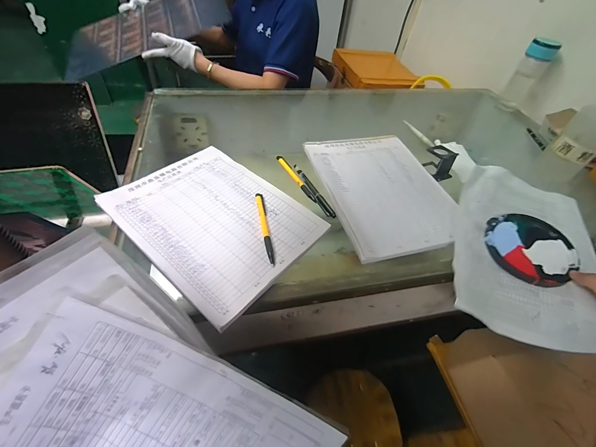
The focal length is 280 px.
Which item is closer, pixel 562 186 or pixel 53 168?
pixel 53 168

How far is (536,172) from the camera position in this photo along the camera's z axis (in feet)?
1.93

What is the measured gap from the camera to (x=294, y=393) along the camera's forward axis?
68.9cm

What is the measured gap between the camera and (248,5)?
0.92m

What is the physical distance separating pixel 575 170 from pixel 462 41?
70.2 cm

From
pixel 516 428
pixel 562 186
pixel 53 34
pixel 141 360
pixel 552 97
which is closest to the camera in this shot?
pixel 141 360

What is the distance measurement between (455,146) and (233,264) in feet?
1.82

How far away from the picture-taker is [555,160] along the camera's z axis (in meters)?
0.55

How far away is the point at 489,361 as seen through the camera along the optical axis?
462 millimetres

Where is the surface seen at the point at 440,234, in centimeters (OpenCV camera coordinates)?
(22.3, 1.7, 43.9)

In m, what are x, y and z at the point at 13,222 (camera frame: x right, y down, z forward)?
(-0.377, -0.001, 0.371)

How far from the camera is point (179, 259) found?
0.37m

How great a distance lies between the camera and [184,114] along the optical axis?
0.72 m

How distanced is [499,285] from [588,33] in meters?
0.68

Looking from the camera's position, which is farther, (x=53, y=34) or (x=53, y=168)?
(x=53, y=34)

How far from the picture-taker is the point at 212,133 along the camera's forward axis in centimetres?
78.0

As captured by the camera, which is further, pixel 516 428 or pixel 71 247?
pixel 516 428

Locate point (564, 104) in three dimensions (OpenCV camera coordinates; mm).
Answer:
(684, -305, 719)

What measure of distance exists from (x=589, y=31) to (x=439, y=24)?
1.879 feet

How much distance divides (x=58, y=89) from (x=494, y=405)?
1.07 metres

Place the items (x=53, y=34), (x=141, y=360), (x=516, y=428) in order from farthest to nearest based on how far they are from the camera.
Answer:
(x=53, y=34) > (x=516, y=428) > (x=141, y=360)

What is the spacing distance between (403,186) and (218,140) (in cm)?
53.3

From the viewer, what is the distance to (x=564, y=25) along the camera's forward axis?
0.67m
